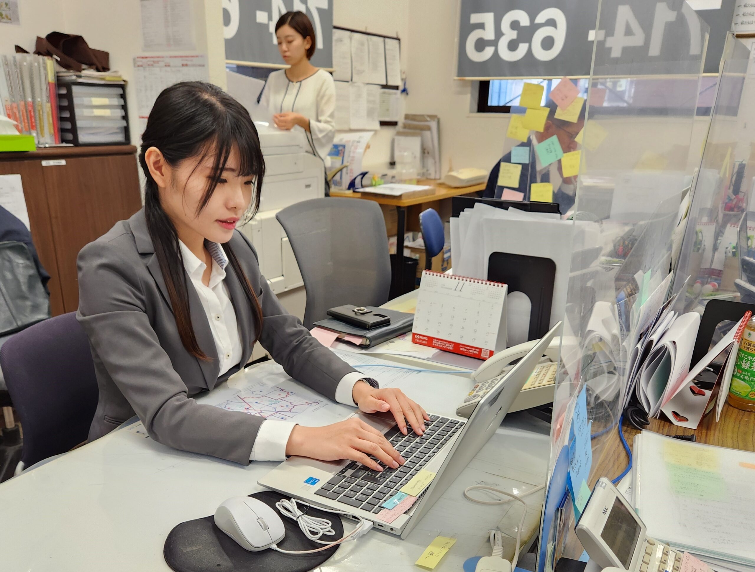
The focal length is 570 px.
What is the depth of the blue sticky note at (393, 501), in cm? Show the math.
Edges: (384, 508), (405, 493)
Real size: about 3.7 cm
Size in pixels = sqrt((405 - 384)^2 + (508 - 493)^2) = 26 px
Distance from the camera = focal length * real size / size in pixels = 570 * 3.7 / 26 = 81.1 cm
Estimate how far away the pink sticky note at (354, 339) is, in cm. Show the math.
Edges: (340, 334), (363, 342)
Real size: about 6.3 cm
Size in pixels = sqrt((363 - 340)^2 + (342 - 334)^2) = 24 px
Distance from the camera = focal length * real size / size in pixels = 570 * 6.3 / 24 = 149.6 cm
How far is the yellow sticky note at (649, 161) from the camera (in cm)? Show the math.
Edges: (636, 163), (667, 163)
Real size: about 6.0 cm
Size in pixels = 667 - 636 = 31 px
Distance from the camera = focal length * real size / size in pixels = 570 * 6.0 / 31 = 110.3 cm
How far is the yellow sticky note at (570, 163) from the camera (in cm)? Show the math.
Edges: (570, 151), (570, 177)
Real size: about 12.3 cm
Size in pixels = 177 - 151 = 26 px
Distance from the camera = focal length * real size / size in pixels = 570 * 12.3 / 26 = 269.7 cm
